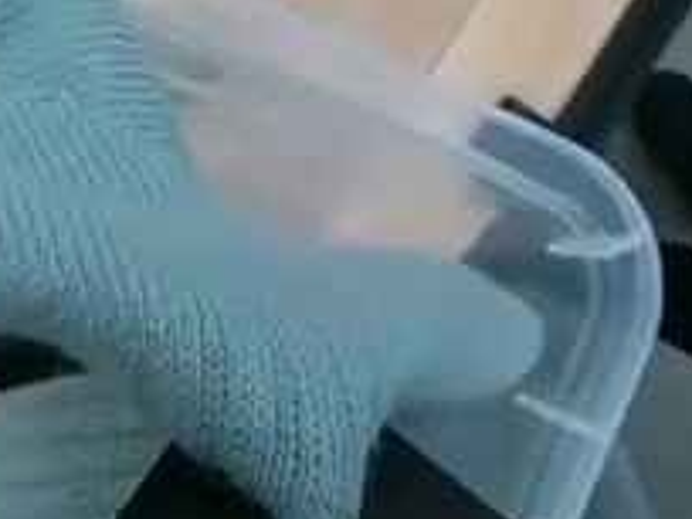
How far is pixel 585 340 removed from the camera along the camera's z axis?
250 millimetres

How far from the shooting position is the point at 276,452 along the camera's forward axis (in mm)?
83

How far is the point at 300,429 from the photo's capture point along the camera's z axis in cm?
8.4

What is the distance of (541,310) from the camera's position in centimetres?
25.8

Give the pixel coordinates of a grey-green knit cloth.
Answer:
(1, 195)

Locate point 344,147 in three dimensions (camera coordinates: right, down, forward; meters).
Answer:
(-0.001, -0.026, 0.254)

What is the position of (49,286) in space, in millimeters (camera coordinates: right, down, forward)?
(-24, 2, 87)

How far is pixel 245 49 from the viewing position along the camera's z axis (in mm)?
214

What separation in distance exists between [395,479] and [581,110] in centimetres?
33.5

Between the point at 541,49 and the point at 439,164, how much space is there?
0.538 ft

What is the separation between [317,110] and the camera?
23.5 centimetres

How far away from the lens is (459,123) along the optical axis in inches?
9.11

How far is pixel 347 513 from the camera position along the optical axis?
0.081m
